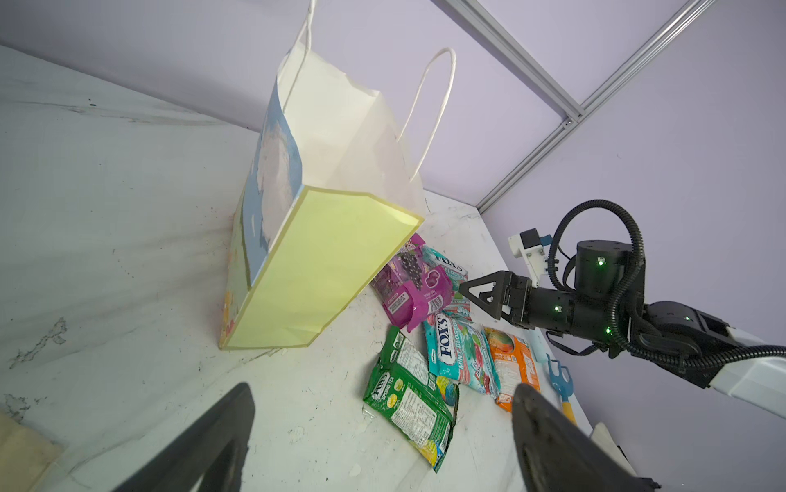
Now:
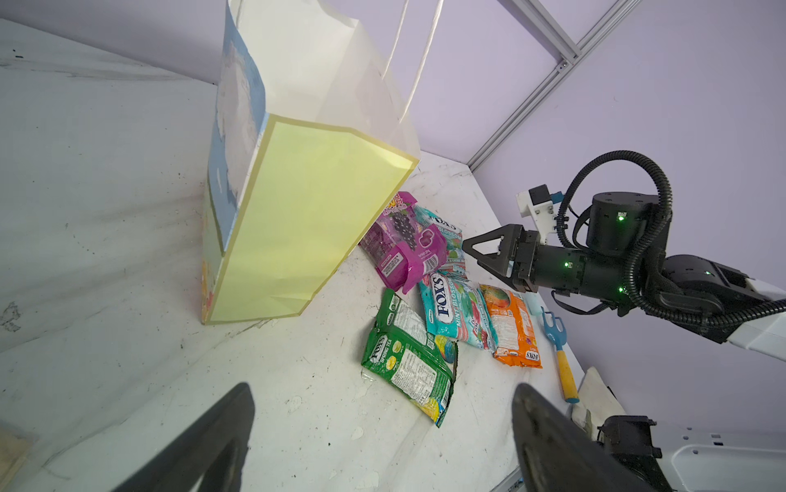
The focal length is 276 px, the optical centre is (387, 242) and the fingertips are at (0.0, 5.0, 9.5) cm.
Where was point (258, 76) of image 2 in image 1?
[297, 152]
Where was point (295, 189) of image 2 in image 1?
[317, 239]
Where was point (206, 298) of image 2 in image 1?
[227, 325]
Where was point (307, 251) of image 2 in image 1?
[321, 289]
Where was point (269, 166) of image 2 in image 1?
[299, 221]
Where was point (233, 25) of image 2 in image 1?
[280, 110]
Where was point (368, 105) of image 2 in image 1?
[383, 160]
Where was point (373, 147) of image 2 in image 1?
[385, 208]
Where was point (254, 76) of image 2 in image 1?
[294, 151]
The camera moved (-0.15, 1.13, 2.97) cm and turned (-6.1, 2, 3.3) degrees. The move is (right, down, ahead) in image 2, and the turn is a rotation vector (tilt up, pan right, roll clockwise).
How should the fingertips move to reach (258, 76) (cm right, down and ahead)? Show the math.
Match in image 1: (297, 152)
Lens distortion: small
Corrected for the turn = (297, 152) rotated by (6.1, -2, -3.3) degrees = (276, 123)
Shift in y = 123 - 76 = 47 px
Pixels from centre = 123 - 242 = -119 px
Depth = (focal length * move down - pixels from centre * move ahead) / shift = (276 * 1.13 - (-119) * 2.97) / 47 = (311.88 - (-353.43)) / 47 = 665.31 / 47 = 14.2 cm
Right of the camera ≈ -6.6 cm
Down from the camera ≈ -8.0 cm
From the fingertips = (right, down, depth) - fingertips = (-6.6, -8.0, 14.2) - (0.0, 5.0, 9.5) = (-6.6, -13.0, 4.7) cm
Would the fingertips close on that exact spot? no
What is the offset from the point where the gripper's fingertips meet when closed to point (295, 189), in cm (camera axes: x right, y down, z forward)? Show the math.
Match in image 1: (317, 239)
Lens distortion: small, but non-square pixels can throw off triangulation
Depth by eye ≈ 18.3 cm
Right of the camera ≈ -6.1 cm
Down from the camera ≈ -3.3 cm
From the fingertips = (right, down, depth) - fingertips = (-6.1, -3.3, 18.3) - (0.0, 5.0, 9.5) = (-6.1, -8.3, 8.8) cm
Would the fingertips close on that exact spot? no
